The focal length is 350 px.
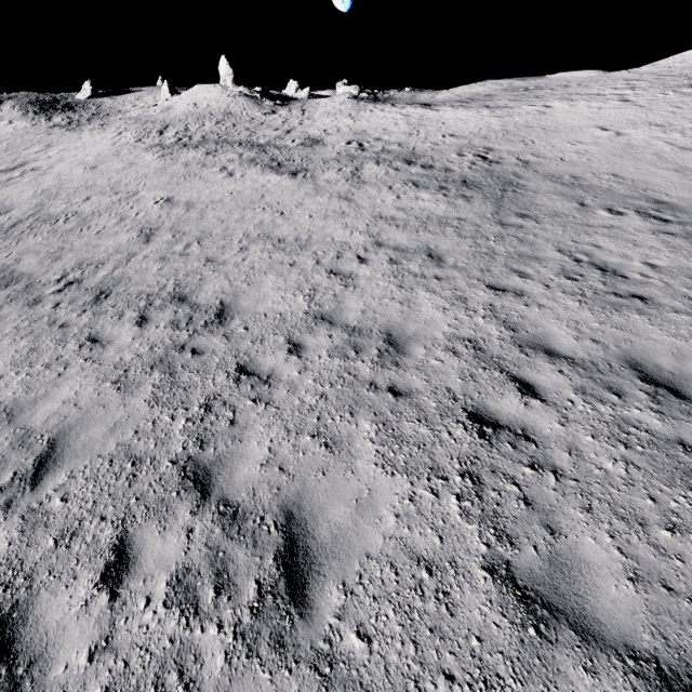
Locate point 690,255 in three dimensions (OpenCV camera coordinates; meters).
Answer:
(8.48, -2.22, 8.52)

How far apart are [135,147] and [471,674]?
36.1 m

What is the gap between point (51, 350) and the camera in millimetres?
7512

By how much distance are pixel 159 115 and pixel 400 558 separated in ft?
163

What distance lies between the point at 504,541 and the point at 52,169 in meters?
34.0

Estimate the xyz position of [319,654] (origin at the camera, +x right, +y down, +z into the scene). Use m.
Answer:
(-0.23, 2.69, 3.02)

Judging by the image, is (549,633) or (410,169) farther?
(410,169)

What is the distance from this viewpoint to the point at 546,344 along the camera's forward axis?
6.26 m

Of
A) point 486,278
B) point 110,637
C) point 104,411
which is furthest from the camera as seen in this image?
point 486,278

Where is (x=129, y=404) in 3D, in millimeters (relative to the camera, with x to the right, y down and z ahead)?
(-3674, 999, 5863)

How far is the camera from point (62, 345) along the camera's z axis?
7652 millimetres

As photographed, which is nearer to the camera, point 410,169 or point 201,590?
point 201,590

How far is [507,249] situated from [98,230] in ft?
50.1

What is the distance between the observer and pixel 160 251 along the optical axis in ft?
38.3

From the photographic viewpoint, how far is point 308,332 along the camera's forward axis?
23.7 feet

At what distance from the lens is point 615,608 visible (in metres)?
3.10

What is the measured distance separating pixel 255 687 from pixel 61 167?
33329 millimetres

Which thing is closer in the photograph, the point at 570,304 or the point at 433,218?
the point at 570,304

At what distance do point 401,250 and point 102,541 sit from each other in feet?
29.8

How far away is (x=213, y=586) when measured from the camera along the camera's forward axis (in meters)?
3.53

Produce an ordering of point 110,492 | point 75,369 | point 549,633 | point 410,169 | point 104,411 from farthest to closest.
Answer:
1. point 410,169
2. point 75,369
3. point 104,411
4. point 110,492
5. point 549,633

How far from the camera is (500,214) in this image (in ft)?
37.8

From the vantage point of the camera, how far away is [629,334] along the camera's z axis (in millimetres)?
6277
